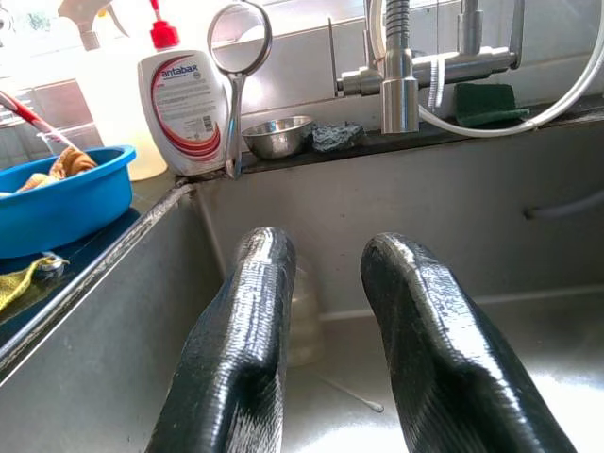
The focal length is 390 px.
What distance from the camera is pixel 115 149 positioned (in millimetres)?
385

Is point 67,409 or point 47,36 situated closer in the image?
point 67,409

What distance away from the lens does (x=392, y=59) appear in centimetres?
23.3

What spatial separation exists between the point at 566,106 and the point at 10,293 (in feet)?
1.661

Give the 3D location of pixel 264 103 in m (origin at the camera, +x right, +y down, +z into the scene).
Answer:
(-0.048, -0.147, 0.454)

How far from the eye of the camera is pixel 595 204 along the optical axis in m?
0.429

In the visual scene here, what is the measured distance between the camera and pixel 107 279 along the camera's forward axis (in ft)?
0.886

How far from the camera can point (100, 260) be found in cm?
27.8

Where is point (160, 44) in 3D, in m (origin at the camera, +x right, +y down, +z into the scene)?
(-0.152, -0.191, 0.397)

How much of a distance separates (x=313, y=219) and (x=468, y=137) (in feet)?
0.636

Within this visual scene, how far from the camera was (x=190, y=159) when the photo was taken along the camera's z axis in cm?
42.8

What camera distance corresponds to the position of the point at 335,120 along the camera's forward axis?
45.1 cm

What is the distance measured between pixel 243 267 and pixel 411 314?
3.2 centimetres

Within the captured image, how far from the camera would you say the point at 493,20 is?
384mm

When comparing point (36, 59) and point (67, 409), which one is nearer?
point (67, 409)

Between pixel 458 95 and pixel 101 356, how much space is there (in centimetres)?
42.8

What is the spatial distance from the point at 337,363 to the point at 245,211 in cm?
21.4

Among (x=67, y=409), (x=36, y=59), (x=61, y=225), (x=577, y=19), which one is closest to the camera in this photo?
(x=67, y=409)

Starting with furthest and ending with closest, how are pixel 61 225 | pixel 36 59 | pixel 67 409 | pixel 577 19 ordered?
1. pixel 36 59
2. pixel 577 19
3. pixel 61 225
4. pixel 67 409

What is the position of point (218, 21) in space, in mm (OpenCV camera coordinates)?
(-98, -233, 429)

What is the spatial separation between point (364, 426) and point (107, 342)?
0.263 metres

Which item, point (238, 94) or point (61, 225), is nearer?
point (61, 225)

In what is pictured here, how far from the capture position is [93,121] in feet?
1.462
